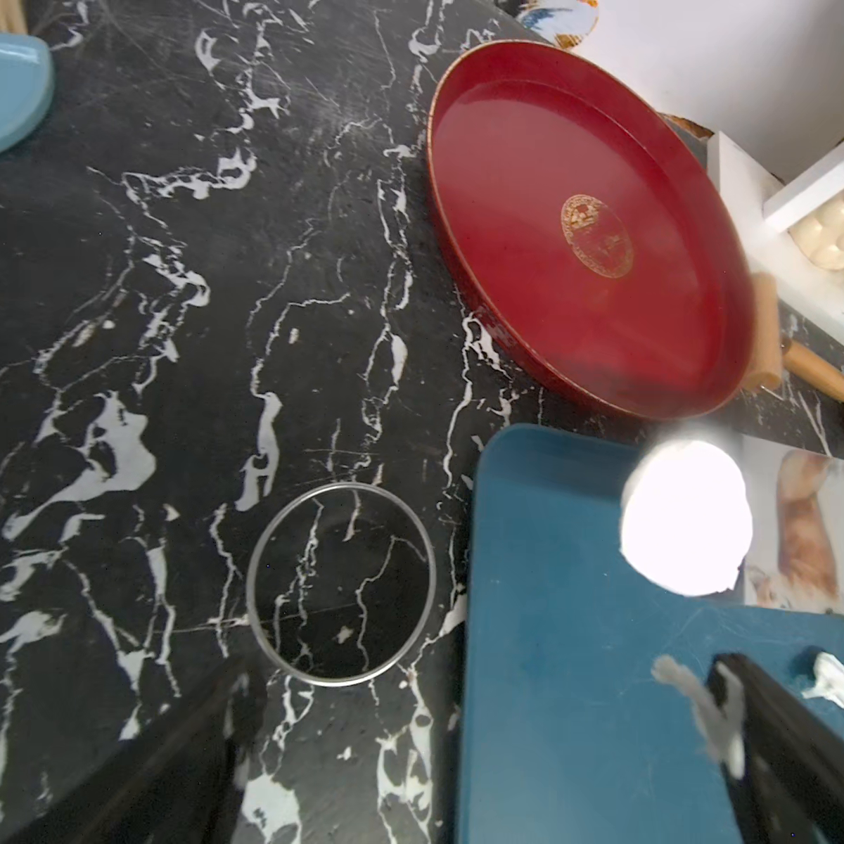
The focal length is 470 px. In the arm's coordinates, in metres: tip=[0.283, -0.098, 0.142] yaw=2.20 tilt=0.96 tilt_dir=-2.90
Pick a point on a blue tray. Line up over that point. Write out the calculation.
Blue tray: at (585, 763)
Spot straight below the gripper: (344, 648)
Gap right in the image ≈ 0.119 m
Gap up in the image ≈ -0.051 m
Image right, in the arm's axes = (cos(yaw), sin(yaw)) = (cos(2.20), sin(2.20)) = (-0.589, 0.808)
Image up, in the arm's axes = (-sin(yaw), cos(yaw)) = (-0.808, -0.589)
Move = gap right * image right + gap up * image up = 0.119 * (-0.589, 0.808) + (-0.051) * (-0.808, -0.589) = (-0.029, 0.126) m
Target = tip + move = (0.283, -0.098) + (-0.029, 0.126) = (0.254, 0.028) m
Distance to move = sqrt((-0.029)^2 + 0.126^2) = 0.129 m
Lined up to begin with (within 0.02 m)? 0.129 >= 0.02, so no
